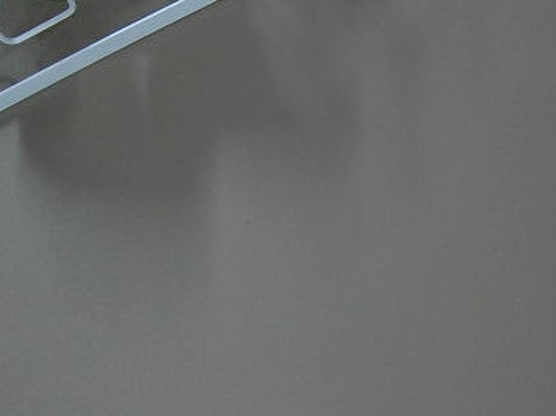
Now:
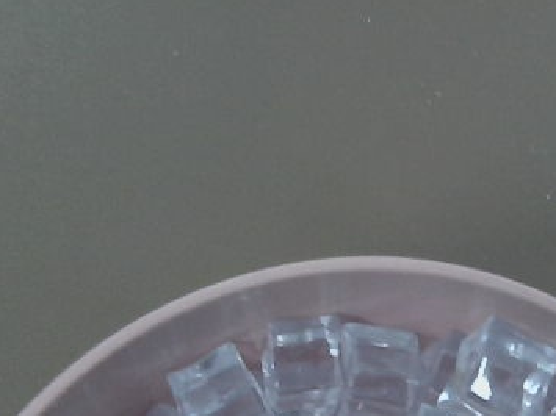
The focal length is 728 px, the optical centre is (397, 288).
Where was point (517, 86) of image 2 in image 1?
out of view
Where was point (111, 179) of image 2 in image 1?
out of view
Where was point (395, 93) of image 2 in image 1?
out of view
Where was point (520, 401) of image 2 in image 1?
out of view
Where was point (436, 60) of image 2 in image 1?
out of view
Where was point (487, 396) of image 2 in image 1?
out of view
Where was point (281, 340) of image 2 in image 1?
out of view
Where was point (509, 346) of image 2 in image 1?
out of view
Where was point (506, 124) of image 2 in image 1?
out of view
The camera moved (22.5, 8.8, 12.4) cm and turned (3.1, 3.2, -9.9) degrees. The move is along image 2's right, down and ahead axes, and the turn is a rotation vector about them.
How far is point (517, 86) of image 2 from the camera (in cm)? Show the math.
In image 1: out of view, so can't triangulate
Depth ≈ 28.6 cm
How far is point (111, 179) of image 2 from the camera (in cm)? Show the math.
In image 1: out of view, so can't triangulate
Depth ≈ 27.1 cm
